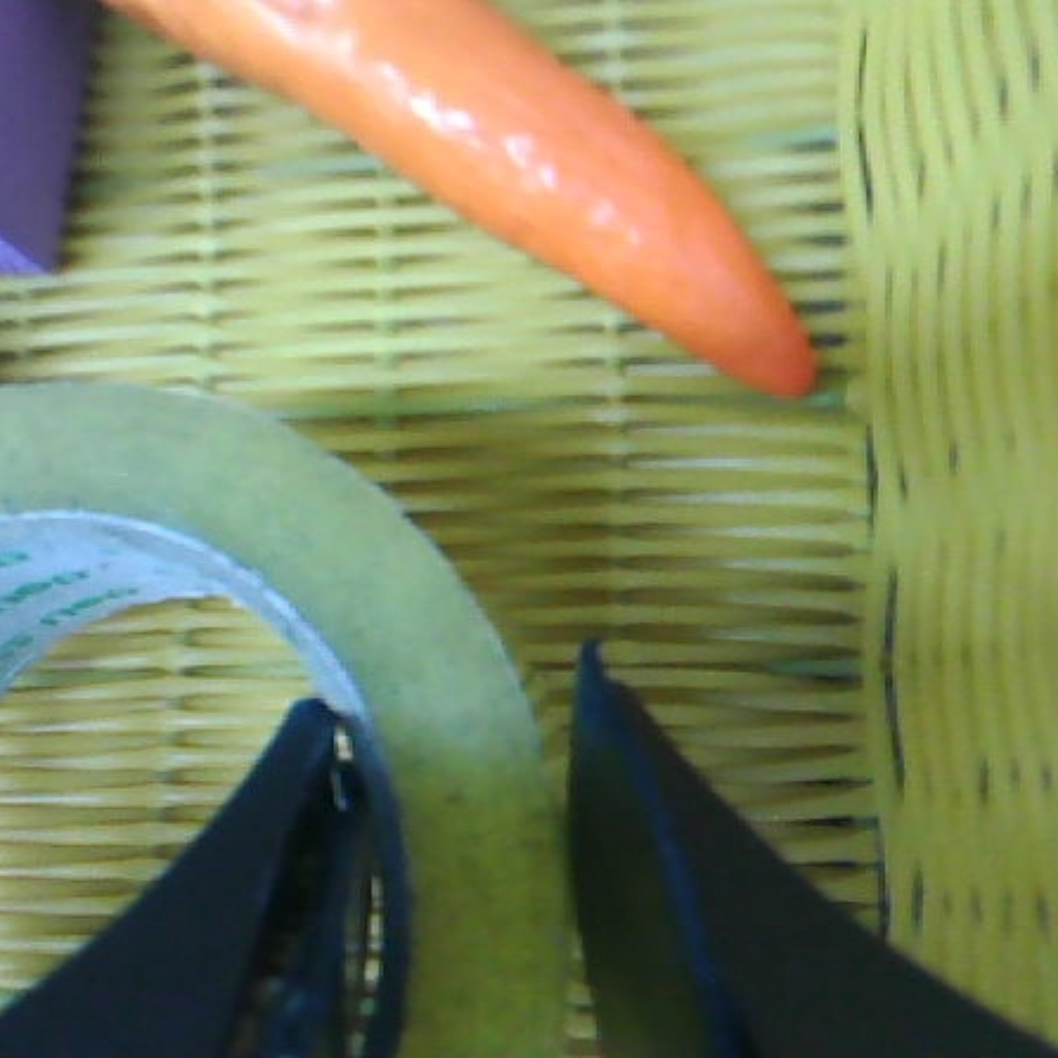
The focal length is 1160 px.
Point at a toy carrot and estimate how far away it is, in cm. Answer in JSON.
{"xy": [337, 15], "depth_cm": 17.3}
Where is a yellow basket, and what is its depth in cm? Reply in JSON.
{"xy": [926, 654], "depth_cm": 16.2}
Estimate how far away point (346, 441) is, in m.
0.196
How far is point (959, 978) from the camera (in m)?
0.150
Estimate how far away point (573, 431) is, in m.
0.191
